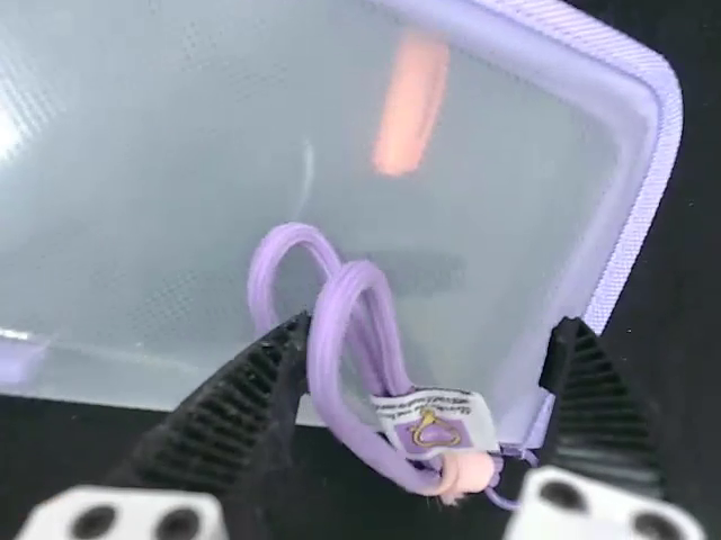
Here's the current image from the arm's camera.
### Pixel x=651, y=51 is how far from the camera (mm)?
191 millimetres

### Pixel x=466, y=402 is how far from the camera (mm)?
152 millimetres

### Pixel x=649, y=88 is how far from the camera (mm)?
192 millimetres

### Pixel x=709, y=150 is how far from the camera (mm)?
209 millimetres

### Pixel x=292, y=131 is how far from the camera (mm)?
159 millimetres

